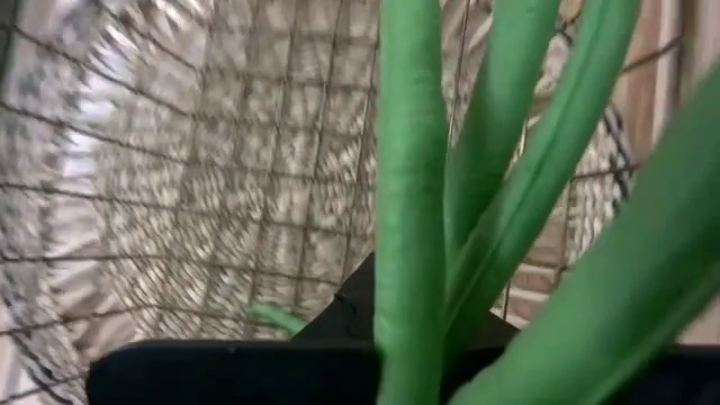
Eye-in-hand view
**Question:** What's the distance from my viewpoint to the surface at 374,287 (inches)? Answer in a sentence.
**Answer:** The surface at 374,287 appears at a camera distance of 3.0 in.

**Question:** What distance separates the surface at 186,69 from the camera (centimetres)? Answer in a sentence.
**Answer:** The surface at 186,69 lies at roughly 23.1 cm from the camera.

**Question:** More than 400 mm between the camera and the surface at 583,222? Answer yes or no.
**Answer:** No.

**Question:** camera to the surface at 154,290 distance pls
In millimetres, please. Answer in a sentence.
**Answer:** The surface at 154,290 is at a depth of 217 mm.

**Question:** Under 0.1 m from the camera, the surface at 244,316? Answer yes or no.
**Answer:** No.

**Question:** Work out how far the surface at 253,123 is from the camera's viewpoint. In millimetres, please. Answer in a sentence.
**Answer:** In camera coordinates, the surface at 253,123 has a depth of 225 mm.

